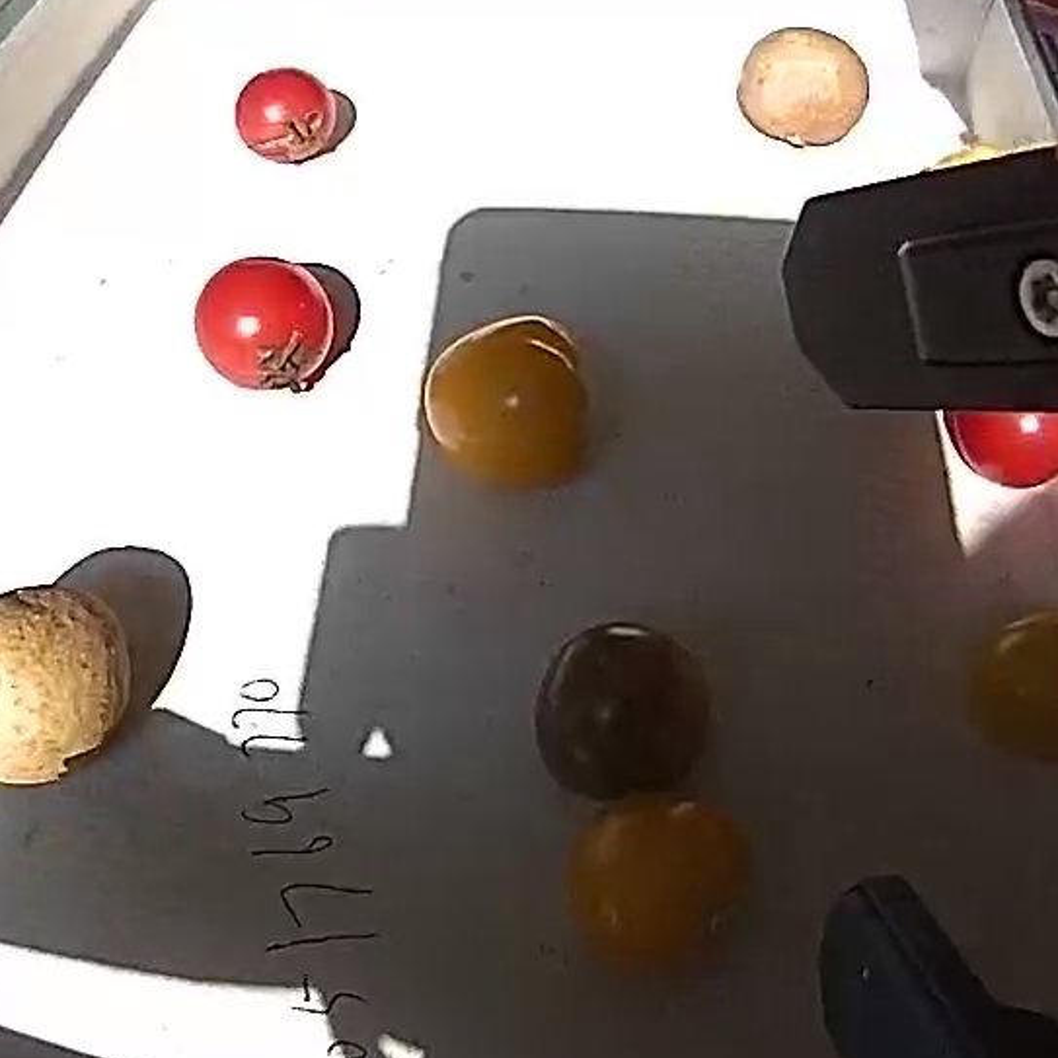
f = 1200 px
Told to pick the object farther left in the photo, which should the robot choose: the orange fruit located at (x=655, y=879) or the red cherry tomato located at (x=265, y=316)? Answer: the red cherry tomato
Would pushing the orange fruit located at (x=655, y=879) away from the red cherry tomato located at (x=265, y=316) send it rightward in this image? Answer: yes
